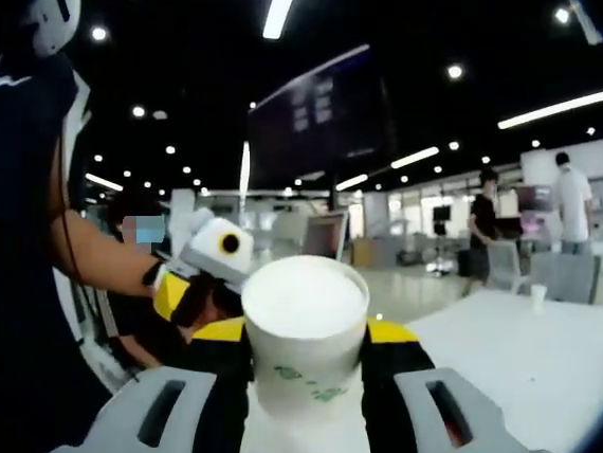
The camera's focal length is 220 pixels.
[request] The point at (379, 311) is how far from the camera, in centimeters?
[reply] The camera is 275.8 centimeters from the point at (379, 311).
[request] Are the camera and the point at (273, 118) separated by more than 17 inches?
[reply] yes
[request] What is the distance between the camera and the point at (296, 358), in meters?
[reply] Roughly 0.074 meters.
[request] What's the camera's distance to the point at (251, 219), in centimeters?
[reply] Approximately 562.2 centimeters.
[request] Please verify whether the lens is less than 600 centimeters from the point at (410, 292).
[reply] yes
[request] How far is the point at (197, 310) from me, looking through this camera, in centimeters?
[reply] About 21.1 centimeters.
